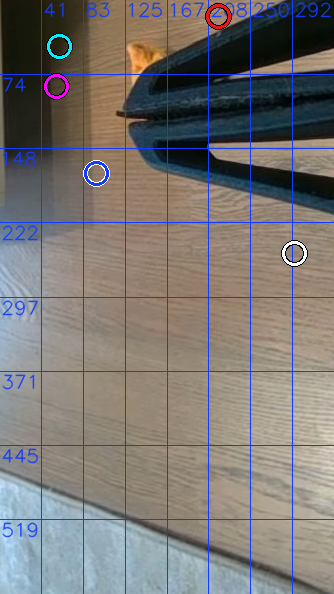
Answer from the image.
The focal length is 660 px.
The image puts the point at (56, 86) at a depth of 103.6 centimetres.
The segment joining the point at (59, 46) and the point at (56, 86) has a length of 6.5 centimetres.
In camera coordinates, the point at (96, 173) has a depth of 100.6 centimetres.
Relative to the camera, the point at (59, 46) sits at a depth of 101.8 centimetres.
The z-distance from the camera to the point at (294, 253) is 81.6 centimetres.
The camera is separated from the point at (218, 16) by 82.4 centimetres.
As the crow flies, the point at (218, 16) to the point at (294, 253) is 32.9 centimetres.
